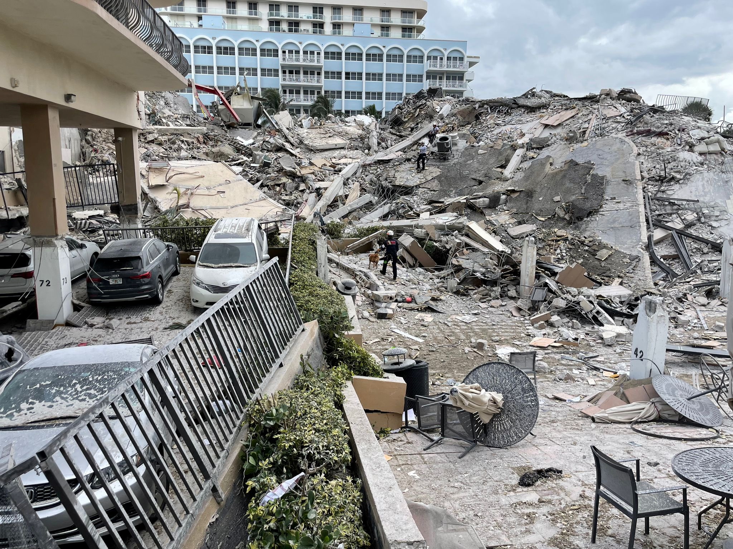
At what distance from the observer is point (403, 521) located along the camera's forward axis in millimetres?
3521

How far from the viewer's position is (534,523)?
4.77 metres

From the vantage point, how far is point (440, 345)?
41.6ft

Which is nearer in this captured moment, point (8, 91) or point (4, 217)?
point (8, 91)

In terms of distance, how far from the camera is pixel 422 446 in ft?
23.6

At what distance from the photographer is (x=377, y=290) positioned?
16.3m

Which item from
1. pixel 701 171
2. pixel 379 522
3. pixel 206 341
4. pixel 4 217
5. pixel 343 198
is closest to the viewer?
pixel 379 522

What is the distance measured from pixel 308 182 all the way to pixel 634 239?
665 inches

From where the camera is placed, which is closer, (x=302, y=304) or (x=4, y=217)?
(x=302, y=304)

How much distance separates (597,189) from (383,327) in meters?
13.4

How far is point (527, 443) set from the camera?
273 inches

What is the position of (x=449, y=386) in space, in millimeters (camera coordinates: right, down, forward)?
(1697, 2288, 9969)

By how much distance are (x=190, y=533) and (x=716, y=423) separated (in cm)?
744

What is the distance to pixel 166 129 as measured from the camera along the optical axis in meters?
29.4

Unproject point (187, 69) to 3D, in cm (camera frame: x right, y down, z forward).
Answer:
(-497, -568, 1353)

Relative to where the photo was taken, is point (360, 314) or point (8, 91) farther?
point (360, 314)

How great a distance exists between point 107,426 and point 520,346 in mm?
11162

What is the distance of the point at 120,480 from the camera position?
9.04ft

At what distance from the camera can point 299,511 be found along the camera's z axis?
3471 mm

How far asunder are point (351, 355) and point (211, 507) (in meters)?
4.45

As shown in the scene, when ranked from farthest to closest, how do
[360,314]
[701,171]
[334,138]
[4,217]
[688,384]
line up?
[334,138]
[701,171]
[4,217]
[360,314]
[688,384]

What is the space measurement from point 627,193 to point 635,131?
5.81m

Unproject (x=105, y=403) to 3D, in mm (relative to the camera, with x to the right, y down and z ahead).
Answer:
(-1464, 725, 2738)
